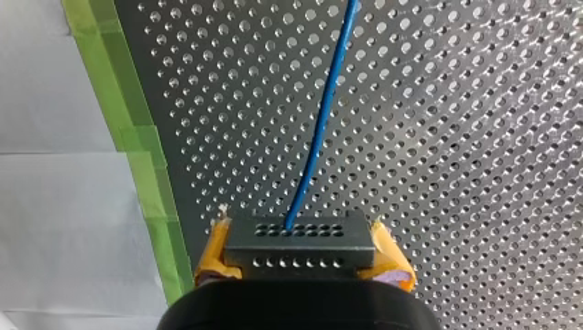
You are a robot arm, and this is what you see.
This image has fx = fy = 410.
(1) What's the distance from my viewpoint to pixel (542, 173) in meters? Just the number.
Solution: 0.409
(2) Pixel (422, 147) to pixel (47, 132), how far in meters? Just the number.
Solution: 0.392
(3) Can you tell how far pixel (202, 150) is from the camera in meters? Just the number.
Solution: 0.433
